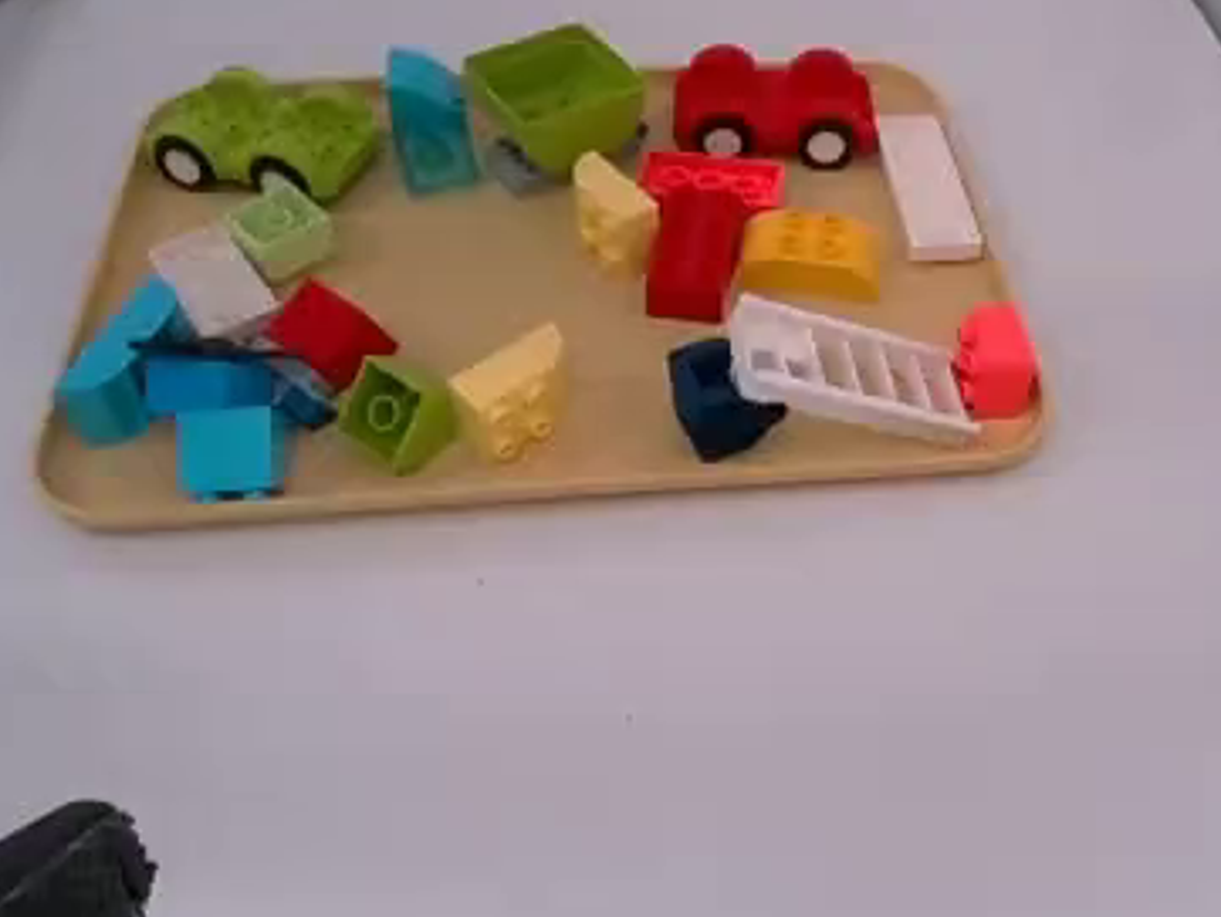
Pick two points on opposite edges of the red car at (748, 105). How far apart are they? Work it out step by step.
Actual span: about 9.2 cm
Endpoints: (674, 103), (870, 110)
Span in the image = sqrt((870 - 674)^2 + (110 - 103)^2) = 196 px
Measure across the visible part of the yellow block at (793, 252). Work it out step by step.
Actual span: about 5.7 cm
Endpoints: (744, 247), (879, 261)
Span in the image = sqrt((879 - 744)^2 + (261 - 247)^2) = 136 px
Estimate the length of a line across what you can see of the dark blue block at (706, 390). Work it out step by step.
Actual span: about 4.5 cm
Endpoints: (673, 351), (752, 444)
Span in the image = sqrt((752 - 673)^2 + (444 - 351)^2) = 122 px
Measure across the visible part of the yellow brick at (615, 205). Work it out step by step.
Actual span: about 4.2 cm
Endpoints: (615, 170), (615, 269)
Span in the image = 269 - 170 = 99 px
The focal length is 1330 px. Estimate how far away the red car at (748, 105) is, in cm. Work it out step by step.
Depth = focal length * actual span / span in the image = 1330 * 9.2 / 196 = 62.4 cm
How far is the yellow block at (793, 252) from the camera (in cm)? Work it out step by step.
Depth = focal length * actual span / span in the image = 1330 * 5.7 / 136 = 55.7 cm
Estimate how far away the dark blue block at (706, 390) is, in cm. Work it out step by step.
Depth = focal length * actual span / span in the image = 1330 * 4.5 / 122 = 49.1 cm
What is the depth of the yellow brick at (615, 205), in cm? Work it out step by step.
Depth = focal length * actual span / span in the image = 1330 * 4.2 / 99 = 56.4 cm
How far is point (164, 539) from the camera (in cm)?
47.0
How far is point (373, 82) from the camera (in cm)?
65.0
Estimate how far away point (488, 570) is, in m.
0.467
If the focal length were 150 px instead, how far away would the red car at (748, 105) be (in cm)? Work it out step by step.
Depth = focal length * actual span / span in the image = 150 * 9.2 / 196 = 7.0 cm
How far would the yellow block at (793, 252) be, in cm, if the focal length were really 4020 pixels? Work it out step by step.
Depth = focal length * actual span / span in the image = 4020 * 5.7 / 136 = 168.5 cm
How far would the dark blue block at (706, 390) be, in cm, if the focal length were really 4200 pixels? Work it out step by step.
Depth = focal length * actual span / span in the image = 4200 * 4.5 / 122 = 154.9 cm
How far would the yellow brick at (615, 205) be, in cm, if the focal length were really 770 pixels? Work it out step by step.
Depth = focal length * actual span / span in the image = 770 * 4.2 / 99 = 32.7 cm
